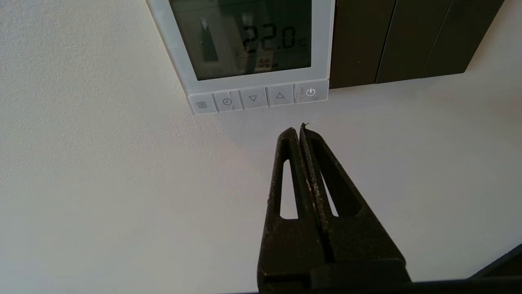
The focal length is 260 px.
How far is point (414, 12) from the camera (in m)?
0.131
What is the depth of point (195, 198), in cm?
26.4
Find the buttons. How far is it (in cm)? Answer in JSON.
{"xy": [254, 98], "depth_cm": 16.0}
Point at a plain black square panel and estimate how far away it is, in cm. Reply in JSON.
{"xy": [408, 37], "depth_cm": 14.0}
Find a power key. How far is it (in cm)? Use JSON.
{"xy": [310, 93], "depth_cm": 15.8}
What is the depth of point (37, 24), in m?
0.141
